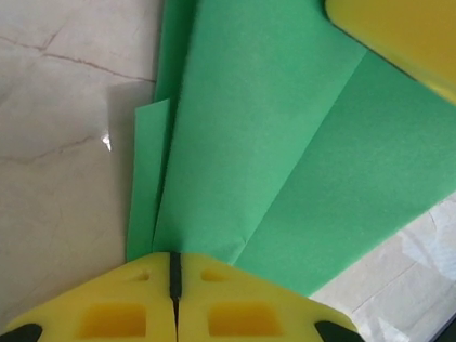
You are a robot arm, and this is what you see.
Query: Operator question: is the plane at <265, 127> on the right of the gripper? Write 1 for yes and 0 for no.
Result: 1
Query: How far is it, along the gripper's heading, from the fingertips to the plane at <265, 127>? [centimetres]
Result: 0.9 centimetres
